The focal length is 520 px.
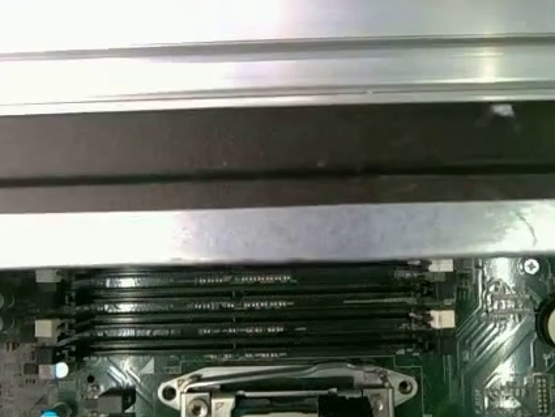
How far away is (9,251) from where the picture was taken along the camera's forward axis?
63 mm

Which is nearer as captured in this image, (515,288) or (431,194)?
(431,194)

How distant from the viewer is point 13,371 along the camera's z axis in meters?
0.214

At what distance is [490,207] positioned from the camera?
5.9 centimetres

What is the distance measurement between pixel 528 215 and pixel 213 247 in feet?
0.122

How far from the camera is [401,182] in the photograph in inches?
2.36

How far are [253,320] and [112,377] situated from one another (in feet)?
0.200

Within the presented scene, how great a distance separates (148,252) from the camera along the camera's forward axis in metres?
0.062

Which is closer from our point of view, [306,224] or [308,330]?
[306,224]

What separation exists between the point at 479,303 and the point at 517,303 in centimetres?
1.5

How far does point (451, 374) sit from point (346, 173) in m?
0.168

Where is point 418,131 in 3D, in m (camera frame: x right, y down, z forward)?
(0.016, -0.009, 0.059)

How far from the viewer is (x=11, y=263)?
0.063 metres

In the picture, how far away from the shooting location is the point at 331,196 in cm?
6.1

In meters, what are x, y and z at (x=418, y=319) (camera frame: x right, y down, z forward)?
(0.054, 0.043, 0.195)

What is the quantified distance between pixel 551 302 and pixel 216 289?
0.440 ft

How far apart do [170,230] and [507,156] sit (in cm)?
4.0

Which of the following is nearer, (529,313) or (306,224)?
(306,224)

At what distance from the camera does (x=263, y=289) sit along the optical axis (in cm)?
20.7

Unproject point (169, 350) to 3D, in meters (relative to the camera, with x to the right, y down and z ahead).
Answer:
(-0.043, 0.057, 0.209)

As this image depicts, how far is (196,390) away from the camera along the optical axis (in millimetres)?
205
